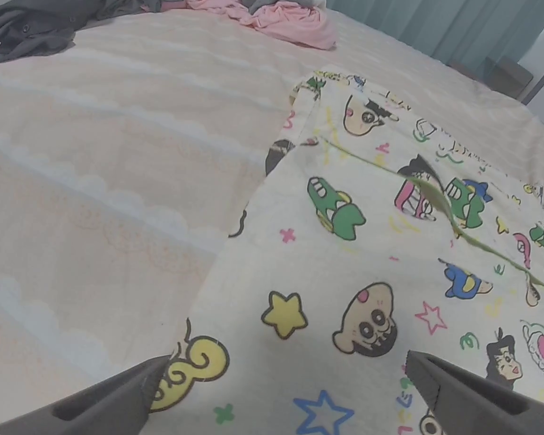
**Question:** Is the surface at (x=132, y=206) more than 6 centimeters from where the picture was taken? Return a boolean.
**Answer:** True

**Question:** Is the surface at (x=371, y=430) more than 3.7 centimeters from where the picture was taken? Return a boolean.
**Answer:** True

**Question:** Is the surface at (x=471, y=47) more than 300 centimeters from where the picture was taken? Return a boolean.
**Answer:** False

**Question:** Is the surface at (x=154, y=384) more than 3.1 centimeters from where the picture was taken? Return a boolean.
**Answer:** True

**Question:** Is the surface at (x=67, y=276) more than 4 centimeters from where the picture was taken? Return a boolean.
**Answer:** True

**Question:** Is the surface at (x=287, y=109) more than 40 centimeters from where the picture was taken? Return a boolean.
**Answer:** False

